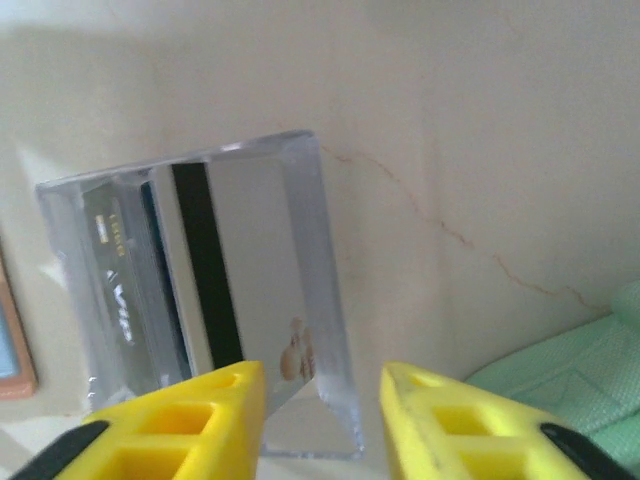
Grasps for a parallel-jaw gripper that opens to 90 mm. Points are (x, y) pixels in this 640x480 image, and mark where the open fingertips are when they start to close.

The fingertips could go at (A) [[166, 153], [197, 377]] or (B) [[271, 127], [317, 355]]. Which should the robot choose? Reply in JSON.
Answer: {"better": "A", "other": "slips"}

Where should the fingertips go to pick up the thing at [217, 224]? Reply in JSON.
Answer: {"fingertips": [[191, 145], [208, 372]]}

